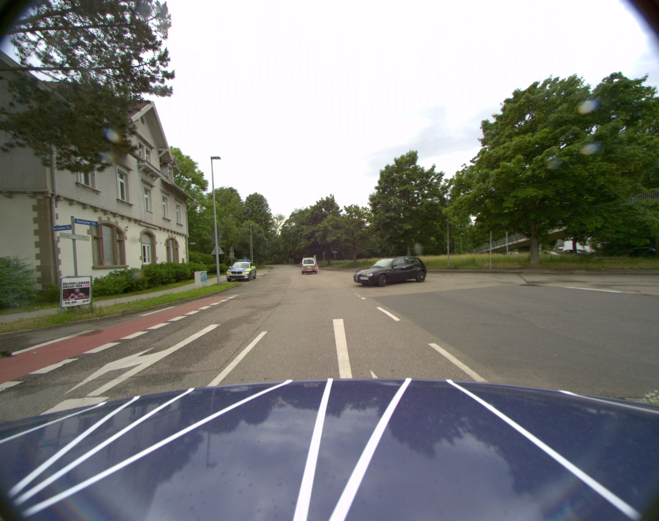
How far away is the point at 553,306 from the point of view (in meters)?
6.61

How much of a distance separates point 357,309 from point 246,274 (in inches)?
543

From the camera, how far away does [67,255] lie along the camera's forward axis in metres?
11.0

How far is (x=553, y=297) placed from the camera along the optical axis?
7.74 meters

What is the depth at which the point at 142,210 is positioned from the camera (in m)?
17.2

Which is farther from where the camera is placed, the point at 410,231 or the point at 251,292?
the point at 410,231

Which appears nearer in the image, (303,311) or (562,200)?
(303,311)

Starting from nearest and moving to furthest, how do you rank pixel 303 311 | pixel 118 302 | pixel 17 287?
pixel 303 311
pixel 17 287
pixel 118 302

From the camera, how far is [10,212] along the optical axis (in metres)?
9.77

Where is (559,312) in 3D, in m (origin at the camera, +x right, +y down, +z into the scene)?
(5.92, 1.26, 5.97)

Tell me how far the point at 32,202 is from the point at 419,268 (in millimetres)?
17822

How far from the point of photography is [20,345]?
5324mm

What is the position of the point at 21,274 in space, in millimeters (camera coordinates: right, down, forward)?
(-12176, 442, 9114)

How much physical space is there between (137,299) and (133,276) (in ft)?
6.88

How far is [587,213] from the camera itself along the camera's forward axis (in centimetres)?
1551

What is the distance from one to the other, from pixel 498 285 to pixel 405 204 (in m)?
13.5

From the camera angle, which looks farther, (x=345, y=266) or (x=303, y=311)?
(x=345, y=266)

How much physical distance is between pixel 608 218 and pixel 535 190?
491 centimetres

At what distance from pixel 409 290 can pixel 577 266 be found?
15.8m

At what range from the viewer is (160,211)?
19922 millimetres

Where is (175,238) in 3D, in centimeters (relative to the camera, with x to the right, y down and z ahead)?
(-1543, -242, 2291)

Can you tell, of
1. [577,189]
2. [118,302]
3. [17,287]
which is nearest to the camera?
[17,287]

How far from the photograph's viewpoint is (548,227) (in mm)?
22148
